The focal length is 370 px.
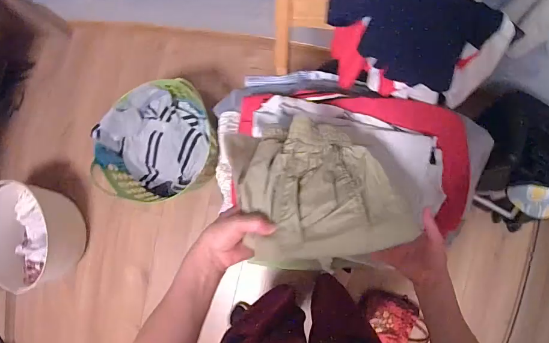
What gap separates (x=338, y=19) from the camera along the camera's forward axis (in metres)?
0.558

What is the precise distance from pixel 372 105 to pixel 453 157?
190 mm

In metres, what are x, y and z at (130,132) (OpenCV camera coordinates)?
(-0.467, -0.128, 1.134)

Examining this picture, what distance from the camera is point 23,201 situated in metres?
1.168

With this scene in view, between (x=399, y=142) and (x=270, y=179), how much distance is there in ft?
0.957

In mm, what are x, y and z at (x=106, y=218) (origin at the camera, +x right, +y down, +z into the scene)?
(-649, 184, 1323)

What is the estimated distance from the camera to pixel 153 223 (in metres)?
1.310

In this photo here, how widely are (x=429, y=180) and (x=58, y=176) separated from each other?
55.03 inches

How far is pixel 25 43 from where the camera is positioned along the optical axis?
1239mm

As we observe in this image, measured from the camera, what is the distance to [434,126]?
0.676m

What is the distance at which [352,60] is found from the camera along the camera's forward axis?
67.0 centimetres

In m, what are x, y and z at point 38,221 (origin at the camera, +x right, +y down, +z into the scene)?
(-0.902, 0.193, 1.198)

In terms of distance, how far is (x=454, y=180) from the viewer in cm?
66.4

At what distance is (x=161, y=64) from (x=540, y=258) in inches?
63.35

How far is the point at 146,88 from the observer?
1103 millimetres

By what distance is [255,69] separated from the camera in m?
1.335

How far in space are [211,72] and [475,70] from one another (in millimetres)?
986
